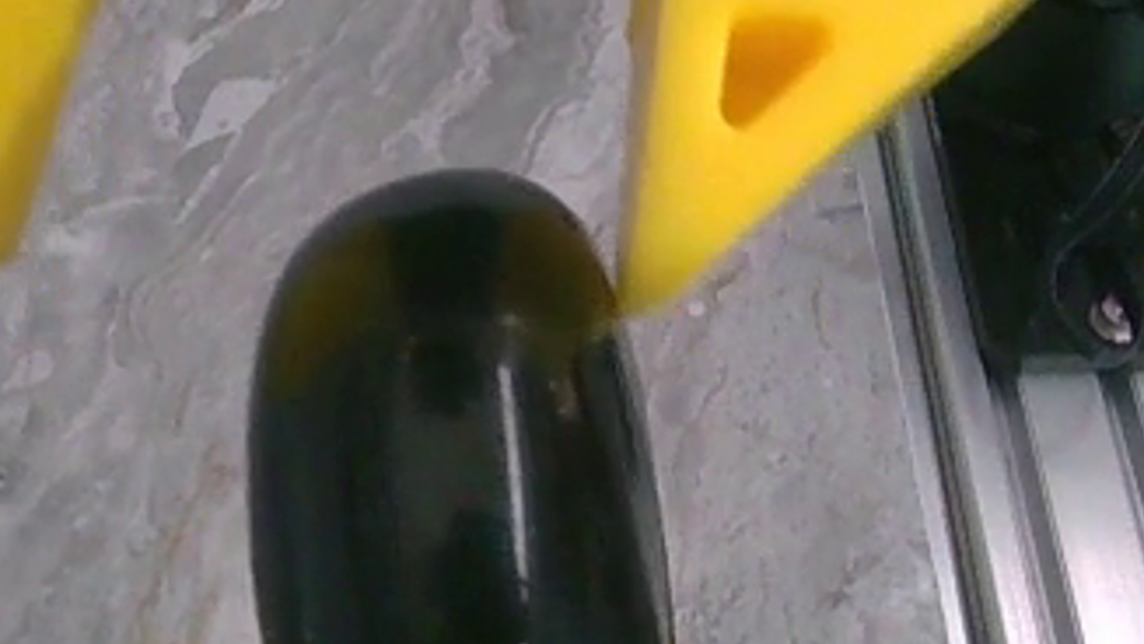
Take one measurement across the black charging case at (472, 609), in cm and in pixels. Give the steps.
True size ~ 1.9 cm
Edge pixels: (265, 642), (666, 579)
Size in the image = sqrt((666 - 265)**2 + (642 - 579)**2) = 406 px
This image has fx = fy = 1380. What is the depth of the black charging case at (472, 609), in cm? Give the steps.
Distance from the camera = focal length * true size / size in the image = 1380 * 1.9 / 406 = 6.5 cm
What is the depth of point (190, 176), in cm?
44.7
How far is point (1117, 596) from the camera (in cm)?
33.9
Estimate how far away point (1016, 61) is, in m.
0.391
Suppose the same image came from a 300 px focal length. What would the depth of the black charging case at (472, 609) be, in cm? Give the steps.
Distance from the camera = focal length * true size / size in the image = 300 * 1.9 / 406 = 1.4 cm
